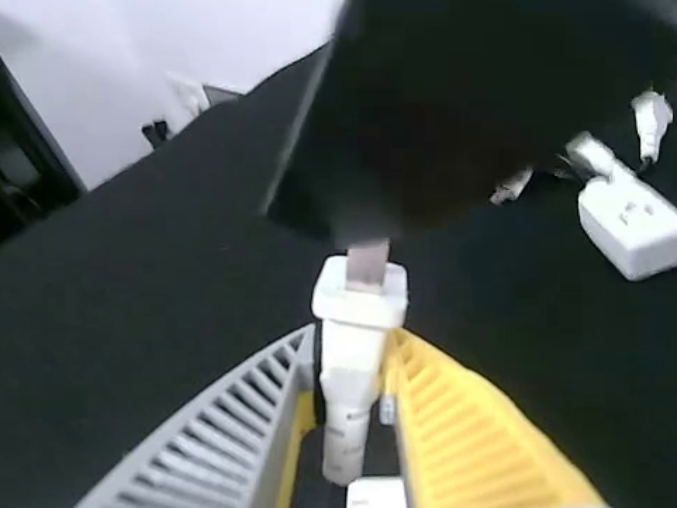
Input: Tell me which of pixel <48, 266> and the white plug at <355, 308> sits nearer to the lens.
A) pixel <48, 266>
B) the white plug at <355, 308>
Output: B) the white plug at <355, 308>
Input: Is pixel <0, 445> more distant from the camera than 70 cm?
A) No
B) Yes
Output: A) No
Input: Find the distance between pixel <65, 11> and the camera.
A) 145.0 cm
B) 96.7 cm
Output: A) 145.0 cm
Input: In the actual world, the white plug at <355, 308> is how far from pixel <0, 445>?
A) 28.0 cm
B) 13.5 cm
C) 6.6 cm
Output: A) 28.0 cm
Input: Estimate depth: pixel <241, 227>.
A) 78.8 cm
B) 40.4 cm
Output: B) 40.4 cm
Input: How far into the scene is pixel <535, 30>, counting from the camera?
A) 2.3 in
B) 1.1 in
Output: A) 2.3 in
